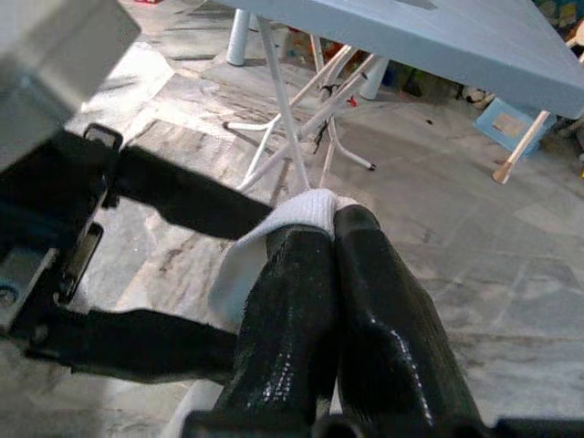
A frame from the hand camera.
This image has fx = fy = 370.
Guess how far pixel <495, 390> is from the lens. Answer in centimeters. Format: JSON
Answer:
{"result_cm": 94.7}
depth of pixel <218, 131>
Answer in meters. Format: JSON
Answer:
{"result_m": 1.346}
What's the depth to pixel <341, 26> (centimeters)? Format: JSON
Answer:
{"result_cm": 51.7}
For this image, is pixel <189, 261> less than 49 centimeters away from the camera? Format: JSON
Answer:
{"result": false}
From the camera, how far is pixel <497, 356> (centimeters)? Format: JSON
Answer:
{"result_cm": 100.7}
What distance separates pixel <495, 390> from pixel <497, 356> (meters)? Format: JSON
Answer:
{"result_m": 0.096}
